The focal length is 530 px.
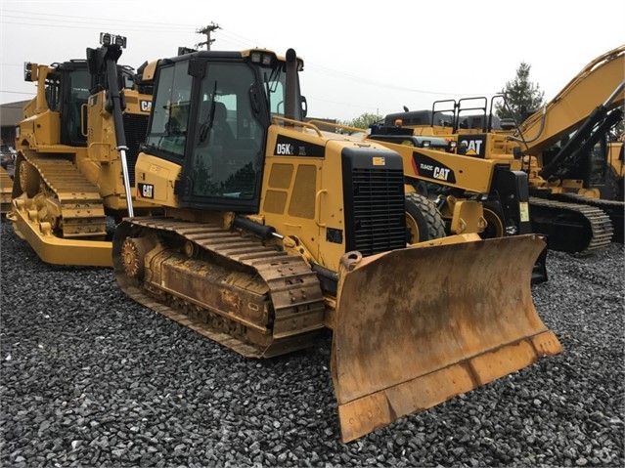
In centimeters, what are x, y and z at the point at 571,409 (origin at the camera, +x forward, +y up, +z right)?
(392, -129, 190)

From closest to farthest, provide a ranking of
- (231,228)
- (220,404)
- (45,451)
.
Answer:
(45,451), (220,404), (231,228)

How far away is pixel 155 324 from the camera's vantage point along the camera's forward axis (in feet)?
17.6

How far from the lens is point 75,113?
30.4 ft

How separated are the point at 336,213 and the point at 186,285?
1740mm

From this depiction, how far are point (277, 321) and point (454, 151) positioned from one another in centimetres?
646

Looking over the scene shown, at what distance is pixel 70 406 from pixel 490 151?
24.9 feet

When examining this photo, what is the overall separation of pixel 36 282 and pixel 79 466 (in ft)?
14.2

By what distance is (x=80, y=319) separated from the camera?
5.50 meters

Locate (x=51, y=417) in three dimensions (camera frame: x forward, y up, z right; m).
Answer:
(3.58, -1.23, -1.75)

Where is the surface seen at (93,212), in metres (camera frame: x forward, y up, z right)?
(7.94, 0.32, -3.25)

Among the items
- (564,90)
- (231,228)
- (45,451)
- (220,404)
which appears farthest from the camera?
(564,90)

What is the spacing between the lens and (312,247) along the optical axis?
15.9 ft

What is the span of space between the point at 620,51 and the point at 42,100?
1041cm

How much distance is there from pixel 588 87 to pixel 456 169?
4.47 m

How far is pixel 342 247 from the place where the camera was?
461 centimetres

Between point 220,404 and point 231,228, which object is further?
point 231,228

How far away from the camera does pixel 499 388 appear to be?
415 cm

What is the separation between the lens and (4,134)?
45.2 m

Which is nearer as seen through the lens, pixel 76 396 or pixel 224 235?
pixel 76 396

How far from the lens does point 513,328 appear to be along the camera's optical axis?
4766 mm

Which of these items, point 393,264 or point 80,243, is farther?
point 80,243

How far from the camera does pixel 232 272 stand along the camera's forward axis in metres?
4.96
